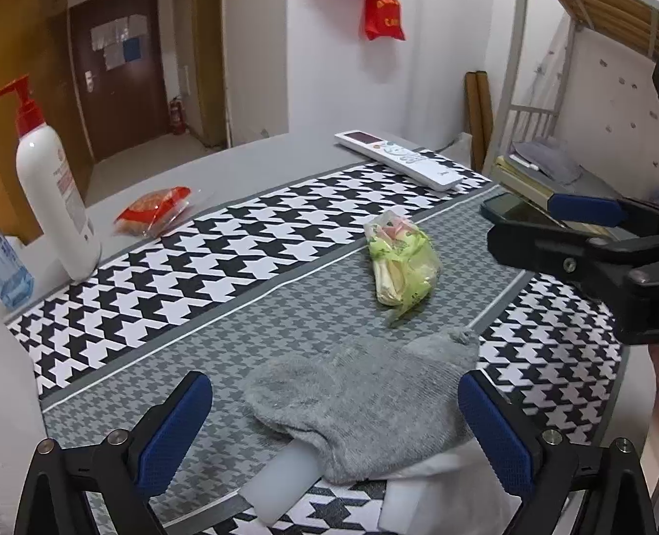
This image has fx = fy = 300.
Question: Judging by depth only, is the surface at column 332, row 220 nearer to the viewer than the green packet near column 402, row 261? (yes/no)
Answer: No

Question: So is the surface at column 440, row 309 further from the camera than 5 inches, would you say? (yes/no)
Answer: Yes

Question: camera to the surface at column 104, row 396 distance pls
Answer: 13.9 centimeters from the camera.

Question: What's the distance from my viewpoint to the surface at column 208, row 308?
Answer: It's roughly 19.5 centimeters from the lens.

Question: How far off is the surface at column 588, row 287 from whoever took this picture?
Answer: 6.9 centimeters or so.

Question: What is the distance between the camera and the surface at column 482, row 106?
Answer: Its depth is about 175.7 centimeters.

